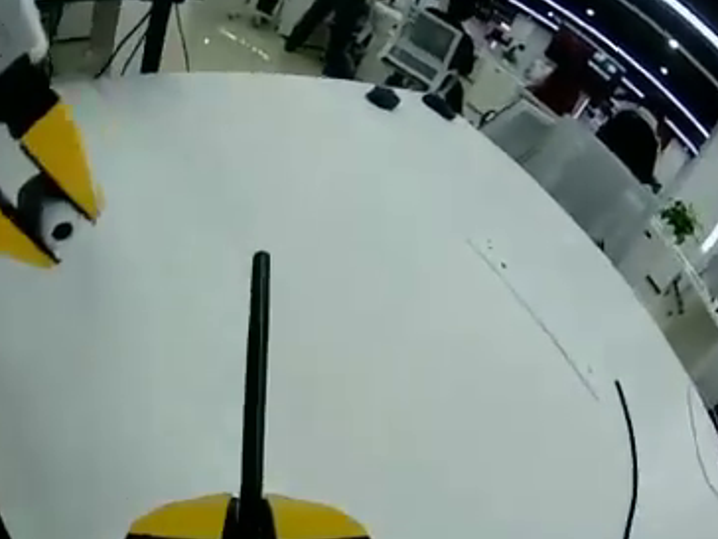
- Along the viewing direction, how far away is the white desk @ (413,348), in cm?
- ~36.0 cm
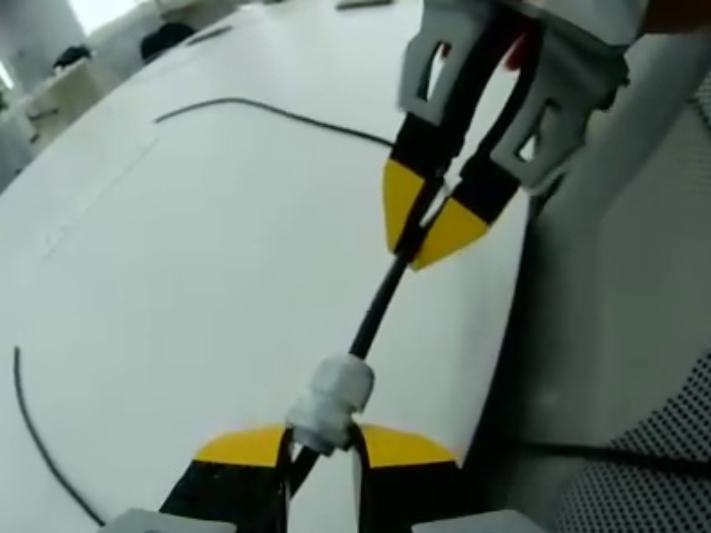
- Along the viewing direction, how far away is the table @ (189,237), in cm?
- ~36.8 cm
